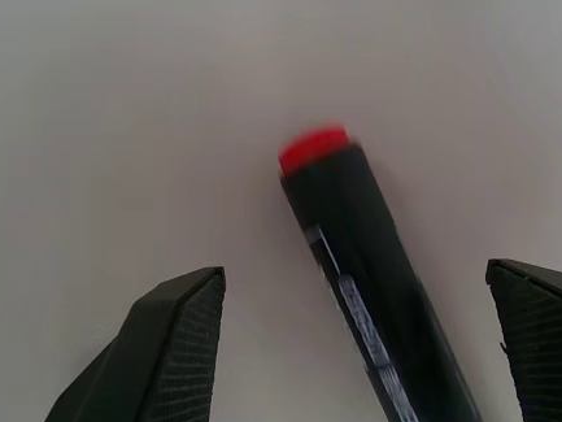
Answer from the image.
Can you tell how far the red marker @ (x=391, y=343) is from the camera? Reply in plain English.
Somewhere near 10.6 centimeters.

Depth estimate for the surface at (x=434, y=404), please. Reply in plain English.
The camera is 10.5 centimeters from the surface at (x=434, y=404).

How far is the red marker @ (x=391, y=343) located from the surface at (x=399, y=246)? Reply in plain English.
2.1 centimeters

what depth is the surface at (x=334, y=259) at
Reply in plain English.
Maybe 10.9 centimeters.

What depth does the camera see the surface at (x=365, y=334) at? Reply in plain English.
It's about 10.7 centimeters away.

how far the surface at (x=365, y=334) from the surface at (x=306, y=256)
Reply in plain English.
Somewhere around 2.4 centimeters.

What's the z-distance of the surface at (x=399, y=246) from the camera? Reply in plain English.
Approximately 11.2 centimeters.

